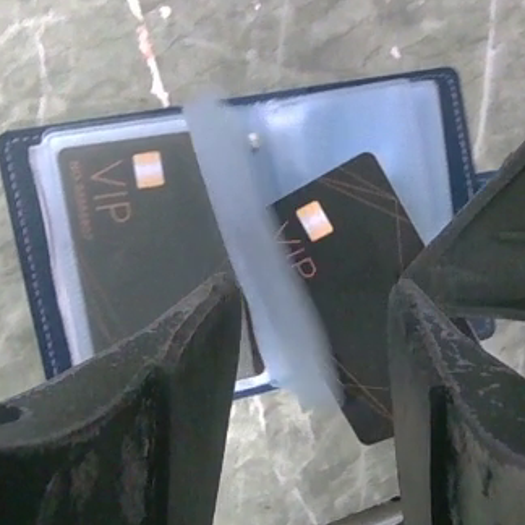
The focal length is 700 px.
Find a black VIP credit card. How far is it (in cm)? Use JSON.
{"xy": [145, 232], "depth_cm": 22.6}
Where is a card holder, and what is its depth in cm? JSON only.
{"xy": [388, 115], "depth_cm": 24.5}
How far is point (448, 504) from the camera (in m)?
0.07
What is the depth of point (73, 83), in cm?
22.8
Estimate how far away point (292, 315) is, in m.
0.23
